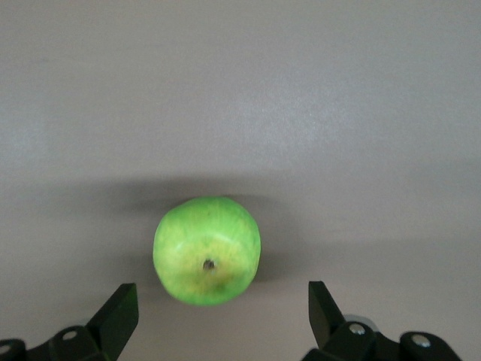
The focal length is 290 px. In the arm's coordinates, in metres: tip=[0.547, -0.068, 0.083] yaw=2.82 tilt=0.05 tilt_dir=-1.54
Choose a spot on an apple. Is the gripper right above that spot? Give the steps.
Apple: pixel (208, 250)
Going straight down, the gripper lands at: (225, 270)
Offset right in the image ~ -0.011 m
Offset up in the image ~ 0.014 m
Image right, in the arm's axes = (cos(yaw), sin(yaw)) = (cos(2.82), sin(2.82)) = (-0.949, 0.316)
Image up, in the arm's axes = (-sin(yaw), cos(yaw)) = (-0.316, -0.949)
Move = offset right * image right + offset up * image up = -0.011 * (-0.949, 0.316) + 0.014 * (-0.316, -0.949) = (0.006, -0.017) m
Target = tip + move = (0.547, -0.068) + (0.006, -0.017) = (0.553, -0.085) m
Length of the move = sqrt(0.006**2 + (-0.017)**2) = 0.018 m
Lined up (within 0.02 m)? 0.018 < 0.02, so yes
